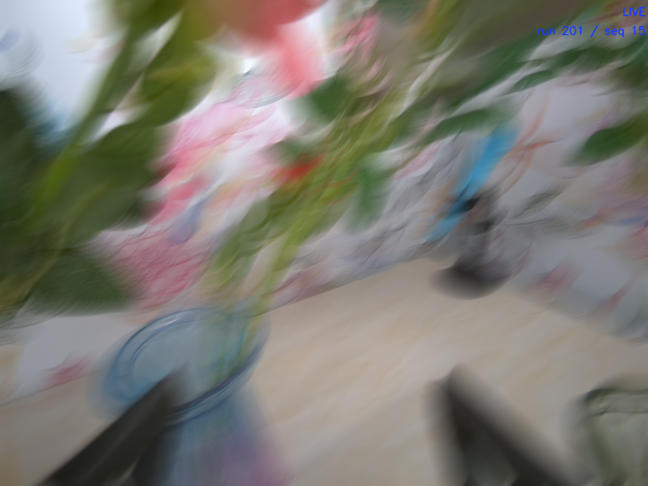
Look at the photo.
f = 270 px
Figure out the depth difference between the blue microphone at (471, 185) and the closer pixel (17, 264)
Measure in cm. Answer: 49.7 centimetres
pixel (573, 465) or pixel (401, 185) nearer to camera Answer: Pixel (573, 465)
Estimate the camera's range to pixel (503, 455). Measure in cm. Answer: 6.8 centimetres
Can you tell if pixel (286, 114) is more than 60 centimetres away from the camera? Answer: No
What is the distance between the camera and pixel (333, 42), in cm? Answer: 50.3 centimetres
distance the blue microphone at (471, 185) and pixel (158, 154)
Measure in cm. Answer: 60.3 centimetres
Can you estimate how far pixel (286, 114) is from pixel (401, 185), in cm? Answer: 34.0 centimetres
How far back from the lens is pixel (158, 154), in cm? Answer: 12.8 centimetres
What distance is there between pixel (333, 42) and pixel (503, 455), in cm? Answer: 59.0 centimetres
